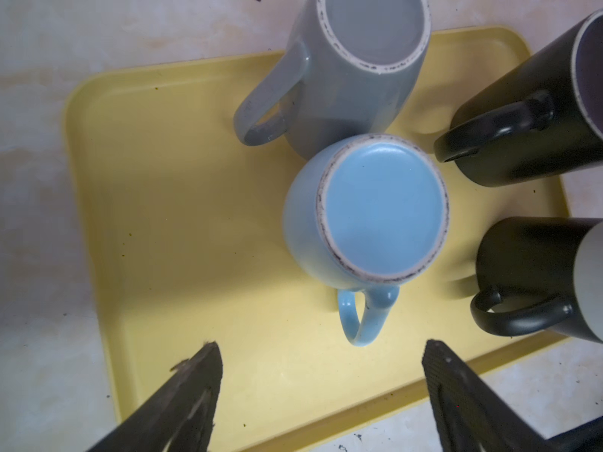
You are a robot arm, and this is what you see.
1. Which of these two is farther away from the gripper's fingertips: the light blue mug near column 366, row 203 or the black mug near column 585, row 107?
the black mug
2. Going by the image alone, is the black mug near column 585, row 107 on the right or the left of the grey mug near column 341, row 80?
right
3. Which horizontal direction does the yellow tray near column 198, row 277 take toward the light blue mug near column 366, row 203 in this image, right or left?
right
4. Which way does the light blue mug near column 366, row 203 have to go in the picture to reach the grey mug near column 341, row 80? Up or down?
up
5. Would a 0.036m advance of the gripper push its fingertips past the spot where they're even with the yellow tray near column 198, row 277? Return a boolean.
false
